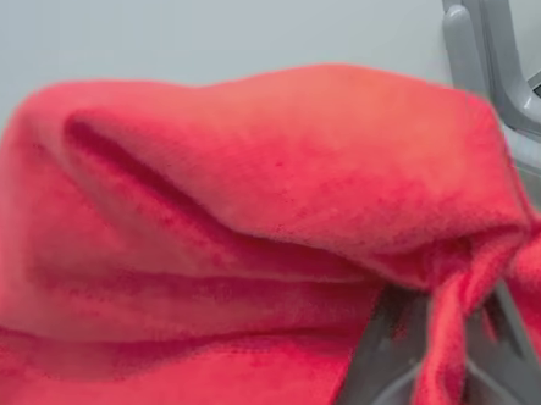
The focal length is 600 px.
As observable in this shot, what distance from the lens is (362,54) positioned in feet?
2.00

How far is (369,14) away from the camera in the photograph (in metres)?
0.60

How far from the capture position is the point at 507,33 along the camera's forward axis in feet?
2.31

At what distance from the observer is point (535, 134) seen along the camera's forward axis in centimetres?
71.3

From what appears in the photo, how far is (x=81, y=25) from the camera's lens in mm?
476
